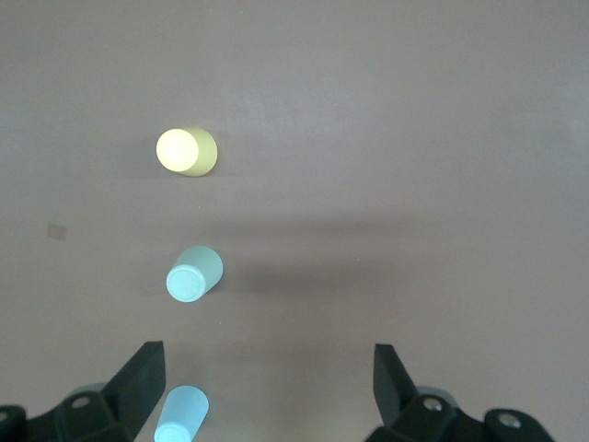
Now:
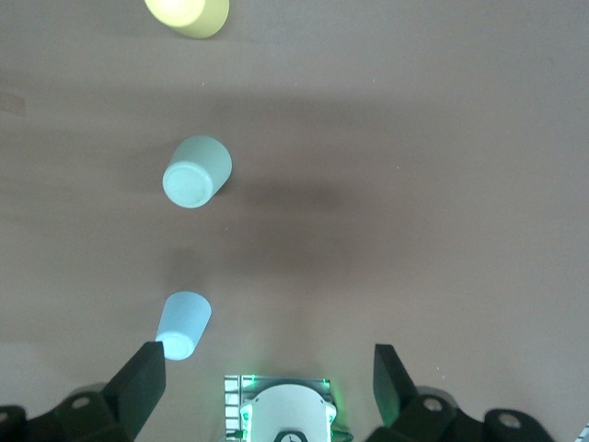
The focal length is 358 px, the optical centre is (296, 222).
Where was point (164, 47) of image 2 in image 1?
[171, 184]
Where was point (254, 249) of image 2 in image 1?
[245, 339]
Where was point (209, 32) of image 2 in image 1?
[203, 172]
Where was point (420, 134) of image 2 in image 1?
[371, 231]
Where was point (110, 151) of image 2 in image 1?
[127, 263]
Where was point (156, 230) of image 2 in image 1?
[161, 328]
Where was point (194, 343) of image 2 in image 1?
[191, 435]
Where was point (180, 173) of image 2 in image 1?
[180, 274]
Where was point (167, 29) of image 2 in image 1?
[173, 173]
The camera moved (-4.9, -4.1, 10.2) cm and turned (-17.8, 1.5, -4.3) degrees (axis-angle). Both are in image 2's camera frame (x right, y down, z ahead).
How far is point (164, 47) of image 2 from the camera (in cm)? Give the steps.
Match in image 1: (171, 184)
Lens distortion: small
With the camera's turn undone = (171, 184) rotated by (17.8, -1.5, 4.3) degrees = (156, 52)
Parallax in x = 156 − 164 = -8 px, too small to triangulate
Depth ≈ 40.8 cm
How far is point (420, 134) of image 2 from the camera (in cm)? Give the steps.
Match in image 1: (371, 231)
Lens distortion: small
With the camera's turn undone = (371, 231) rotated by (17.8, -1.5, 4.3) degrees = (367, 123)
Parallax in x = 367 − 420 = -53 px
Pixels from centre = 367 − 296 = 71 px
Depth = (focal length × move right − pixels from centre × move ahead) / parallax = (358 × (-4.9) − 71 × 10.2) / (-53) = (-1754.2 − 724.2) / (-53) = -2478.4 / (-53) = 46.8 cm
